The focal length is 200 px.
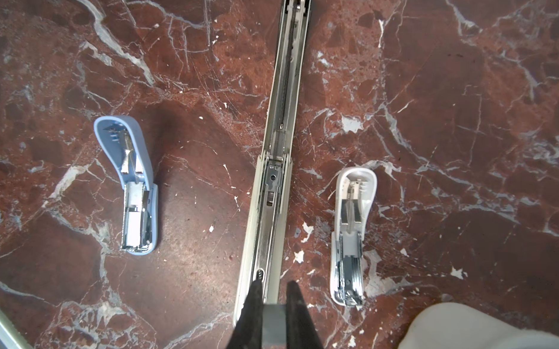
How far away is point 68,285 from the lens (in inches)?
6.80

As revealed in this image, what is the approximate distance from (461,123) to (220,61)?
0.776ft

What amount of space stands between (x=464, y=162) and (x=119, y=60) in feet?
1.12

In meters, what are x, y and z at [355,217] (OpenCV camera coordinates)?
(0.061, 0.033, 0.166)

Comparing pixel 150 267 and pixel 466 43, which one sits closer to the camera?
pixel 150 267

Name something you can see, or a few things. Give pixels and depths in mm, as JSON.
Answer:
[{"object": "grey staple strip", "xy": [273, 316], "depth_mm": 77}, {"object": "small blue stapler", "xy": [132, 183], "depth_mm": 166}, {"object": "long-reach stapler", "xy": [280, 150], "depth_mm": 164}, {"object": "small white stapler", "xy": [352, 236], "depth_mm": 170}]

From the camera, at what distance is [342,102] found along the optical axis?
195mm

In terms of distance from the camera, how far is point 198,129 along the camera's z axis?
0.19 m

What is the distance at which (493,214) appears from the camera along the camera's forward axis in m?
0.19

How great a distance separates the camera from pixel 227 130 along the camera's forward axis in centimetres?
18.9

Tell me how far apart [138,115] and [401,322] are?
0.30 meters

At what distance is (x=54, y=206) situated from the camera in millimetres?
177

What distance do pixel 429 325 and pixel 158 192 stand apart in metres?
0.25

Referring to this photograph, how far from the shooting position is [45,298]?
0.17 m

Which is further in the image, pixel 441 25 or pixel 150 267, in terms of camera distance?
pixel 441 25

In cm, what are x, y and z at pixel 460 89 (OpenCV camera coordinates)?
(17.3, -7.7, 20.1)

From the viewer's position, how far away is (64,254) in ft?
0.57
